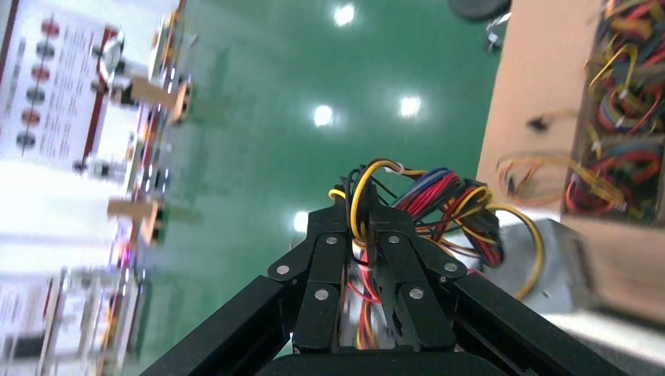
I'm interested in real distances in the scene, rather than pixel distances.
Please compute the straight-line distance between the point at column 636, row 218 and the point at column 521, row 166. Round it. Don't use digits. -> fourteen centimetres
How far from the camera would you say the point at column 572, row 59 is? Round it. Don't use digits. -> forty-six centimetres
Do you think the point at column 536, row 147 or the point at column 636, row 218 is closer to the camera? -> the point at column 636, row 218
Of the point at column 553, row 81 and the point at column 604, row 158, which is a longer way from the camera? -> the point at column 553, row 81
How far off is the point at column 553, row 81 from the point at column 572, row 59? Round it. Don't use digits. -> three centimetres
